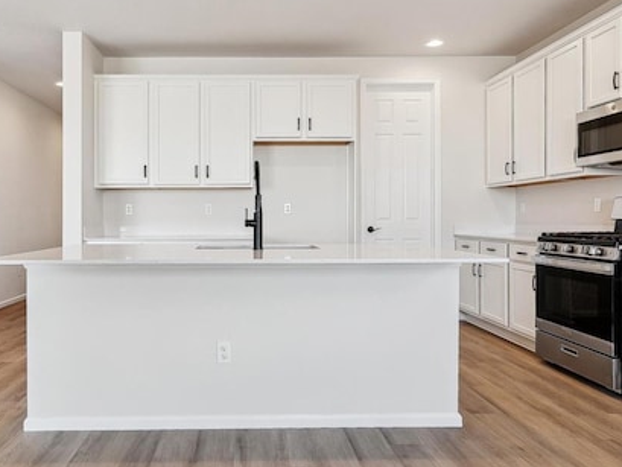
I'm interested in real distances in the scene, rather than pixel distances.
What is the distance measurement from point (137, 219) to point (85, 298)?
2438mm

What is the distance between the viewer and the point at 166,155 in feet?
14.7

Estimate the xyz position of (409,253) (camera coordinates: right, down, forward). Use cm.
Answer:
(49, 10, 252)

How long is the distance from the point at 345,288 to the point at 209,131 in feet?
8.38

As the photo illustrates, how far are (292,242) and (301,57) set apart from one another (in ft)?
5.90

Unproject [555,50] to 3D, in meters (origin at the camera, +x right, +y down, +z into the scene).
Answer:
(1.85, -1.38, 3.91)

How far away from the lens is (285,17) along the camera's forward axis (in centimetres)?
391

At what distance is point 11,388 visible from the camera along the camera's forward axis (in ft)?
9.76

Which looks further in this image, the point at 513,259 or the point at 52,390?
the point at 513,259

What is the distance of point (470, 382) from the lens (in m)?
3.21

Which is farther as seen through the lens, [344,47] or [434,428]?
[344,47]

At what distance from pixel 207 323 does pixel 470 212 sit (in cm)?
336

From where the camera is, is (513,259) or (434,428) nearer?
(434,428)

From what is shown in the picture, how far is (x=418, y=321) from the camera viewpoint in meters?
2.55

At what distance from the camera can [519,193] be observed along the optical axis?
498 centimetres

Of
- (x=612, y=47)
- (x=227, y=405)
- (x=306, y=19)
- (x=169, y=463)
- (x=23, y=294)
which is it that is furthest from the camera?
(x=23, y=294)

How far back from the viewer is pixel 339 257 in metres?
2.25

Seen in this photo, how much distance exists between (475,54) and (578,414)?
3.51m

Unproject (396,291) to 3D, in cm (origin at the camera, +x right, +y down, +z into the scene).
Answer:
(43, 29, 255)

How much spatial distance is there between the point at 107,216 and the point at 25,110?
2573 millimetres

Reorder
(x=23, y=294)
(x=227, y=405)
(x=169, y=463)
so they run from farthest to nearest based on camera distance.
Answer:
(x=23, y=294)
(x=227, y=405)
(x=169, y=463)

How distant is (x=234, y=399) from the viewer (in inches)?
97.8

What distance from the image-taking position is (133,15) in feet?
12.4
